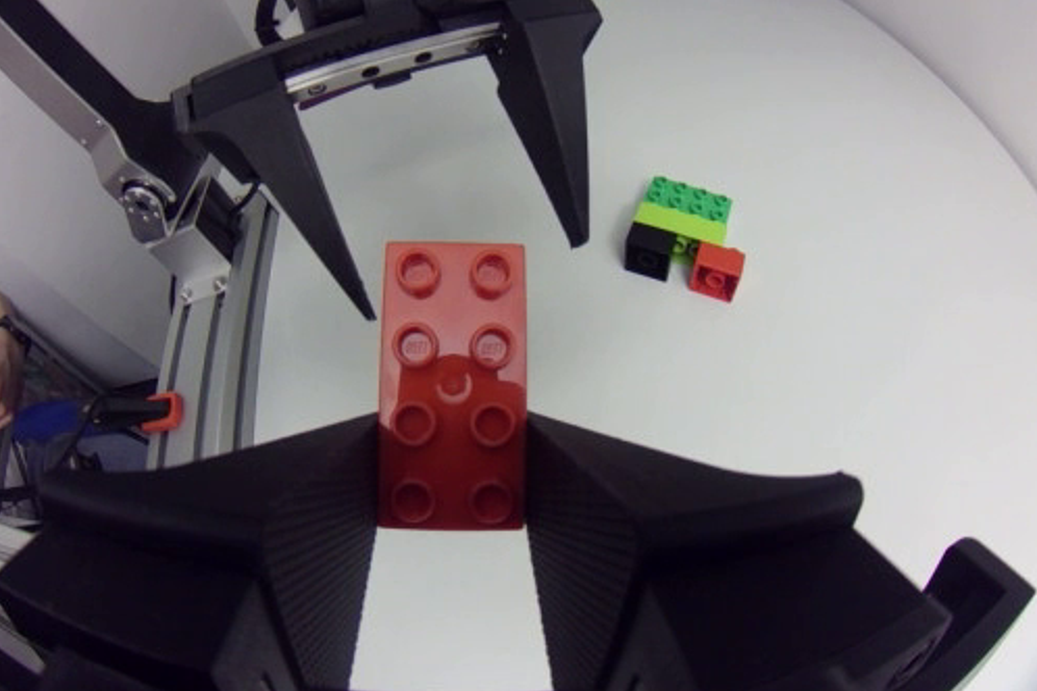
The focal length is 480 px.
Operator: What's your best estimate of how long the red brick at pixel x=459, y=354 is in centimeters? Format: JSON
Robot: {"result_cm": 6.1}
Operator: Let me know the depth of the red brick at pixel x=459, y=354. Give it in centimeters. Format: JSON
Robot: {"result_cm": 9.8}
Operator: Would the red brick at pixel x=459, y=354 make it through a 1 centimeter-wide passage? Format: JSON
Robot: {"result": false}
